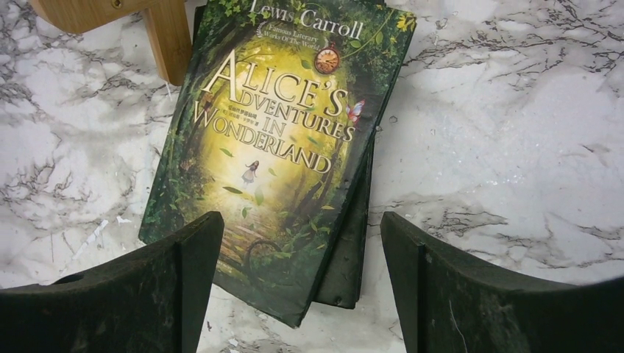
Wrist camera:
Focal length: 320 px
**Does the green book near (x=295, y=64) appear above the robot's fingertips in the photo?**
yes

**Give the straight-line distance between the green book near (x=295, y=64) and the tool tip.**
around 11.5 cm

